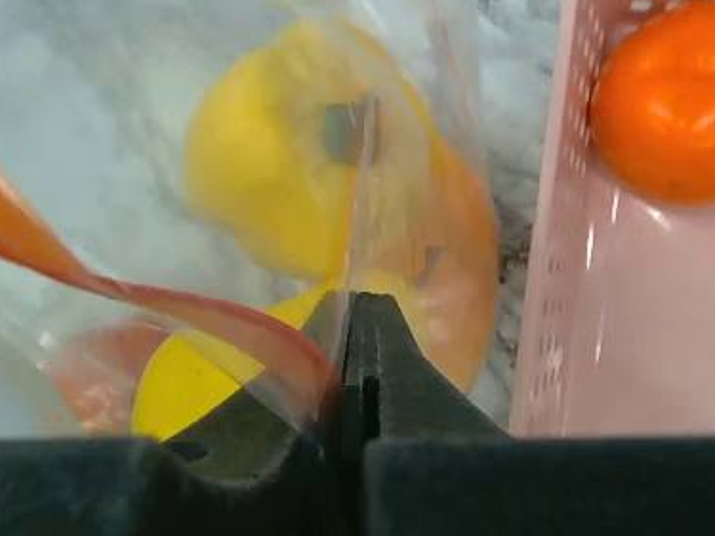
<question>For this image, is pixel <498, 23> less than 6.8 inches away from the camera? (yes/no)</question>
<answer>No.</answer>
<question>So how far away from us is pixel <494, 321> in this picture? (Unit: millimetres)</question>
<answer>Depth: 357 millimetres.</answer>
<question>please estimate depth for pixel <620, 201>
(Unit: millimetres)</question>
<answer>337 millimetres, roughly.</answer>
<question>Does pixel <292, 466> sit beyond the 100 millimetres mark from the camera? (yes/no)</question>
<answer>No.</answer>
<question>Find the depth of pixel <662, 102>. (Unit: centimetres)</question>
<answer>It's 28 centimetres away.</answer>
